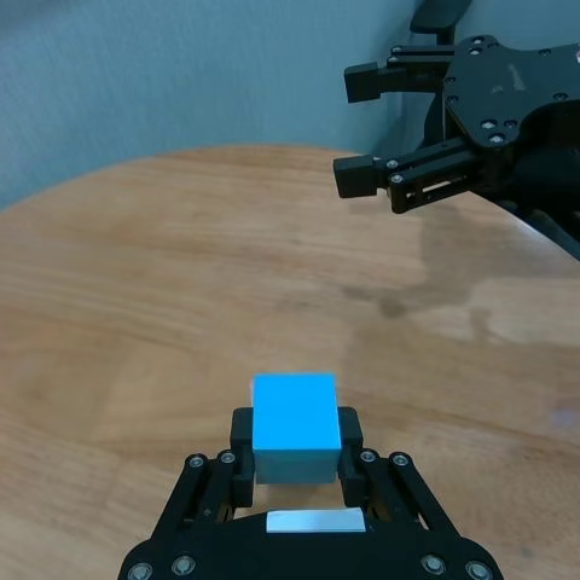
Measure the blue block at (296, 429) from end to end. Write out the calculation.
Physical size ≈ 3.8 cm
Endpoints: (296, 373), (296, 482)
Size in the image = 482 − 373 = 109 px
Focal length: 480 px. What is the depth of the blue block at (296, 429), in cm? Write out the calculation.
Depth = focal length × physical size / size in the image = 480 × 3.8 / 109 = 16.7 cm
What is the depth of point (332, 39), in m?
0.854
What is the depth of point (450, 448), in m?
0.253
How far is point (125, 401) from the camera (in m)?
0.295
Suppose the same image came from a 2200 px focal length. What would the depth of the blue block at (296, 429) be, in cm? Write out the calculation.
Depth = focal length × physical size / size in the image = 2200 × 3.8 / 109 = 76.7 cm
